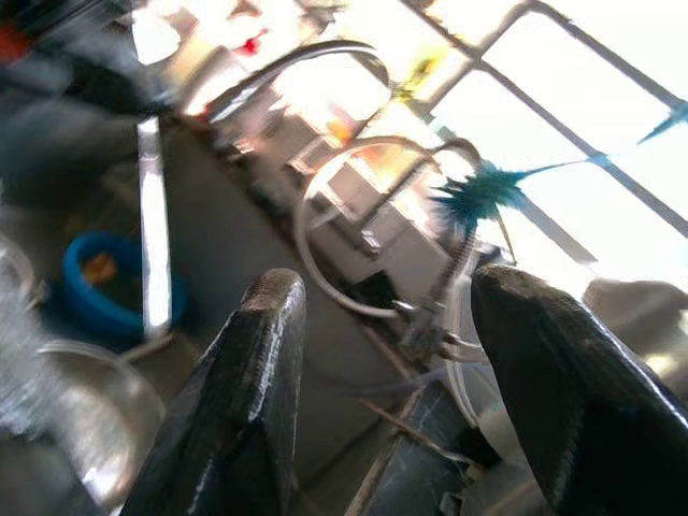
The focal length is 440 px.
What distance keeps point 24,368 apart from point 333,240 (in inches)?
18.52

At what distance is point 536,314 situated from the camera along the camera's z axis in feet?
0.237

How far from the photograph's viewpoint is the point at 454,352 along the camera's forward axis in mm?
426

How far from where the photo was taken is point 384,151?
0.603 m

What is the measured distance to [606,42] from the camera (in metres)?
0.554

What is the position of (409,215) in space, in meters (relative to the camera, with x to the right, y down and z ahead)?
(0.090, -0.054, 0.597)

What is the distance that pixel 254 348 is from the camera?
65 mm

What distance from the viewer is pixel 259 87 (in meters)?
0.452

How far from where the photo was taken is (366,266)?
61.8 centimetres

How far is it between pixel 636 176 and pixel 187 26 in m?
0.739

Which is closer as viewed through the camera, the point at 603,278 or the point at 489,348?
the point at 489,348

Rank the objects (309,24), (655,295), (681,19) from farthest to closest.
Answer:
(309,24) → (681,19) → (655,295)

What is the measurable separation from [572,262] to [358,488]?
43.0 centimetres

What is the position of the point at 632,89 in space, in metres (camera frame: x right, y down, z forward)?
(0.368, -0.211, 0.543)

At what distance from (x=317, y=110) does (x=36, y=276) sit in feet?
1.519

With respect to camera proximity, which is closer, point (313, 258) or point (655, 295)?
point (655, 295)

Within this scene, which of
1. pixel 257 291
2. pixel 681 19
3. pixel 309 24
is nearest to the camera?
pixel 257 291

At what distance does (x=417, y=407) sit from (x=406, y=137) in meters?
0.344

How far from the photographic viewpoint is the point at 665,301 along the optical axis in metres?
0.397

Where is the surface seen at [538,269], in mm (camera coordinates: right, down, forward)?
(267, 20, 588)

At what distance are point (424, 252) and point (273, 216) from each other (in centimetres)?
22.0

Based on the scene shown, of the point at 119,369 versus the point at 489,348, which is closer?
the point at 489,348

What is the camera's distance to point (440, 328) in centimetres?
41.2
